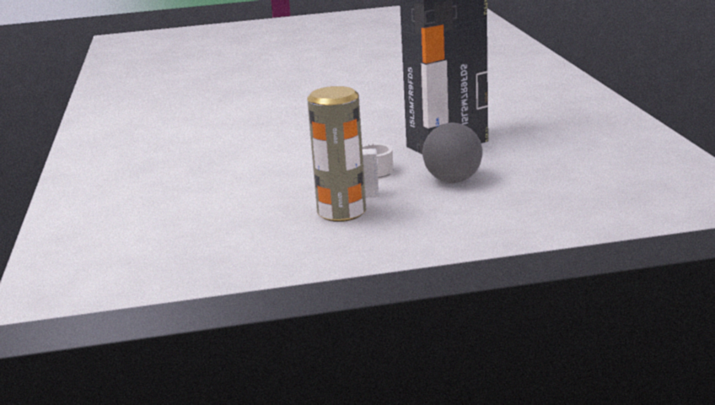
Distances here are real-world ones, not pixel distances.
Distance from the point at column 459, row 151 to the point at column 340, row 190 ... 14.7 cm
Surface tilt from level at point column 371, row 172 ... 90 degrees
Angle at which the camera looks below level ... 23 degrees
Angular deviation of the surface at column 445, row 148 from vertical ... 28 degrees
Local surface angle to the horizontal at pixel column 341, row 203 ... 90 degrees
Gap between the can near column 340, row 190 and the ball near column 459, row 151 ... 8.5 cm
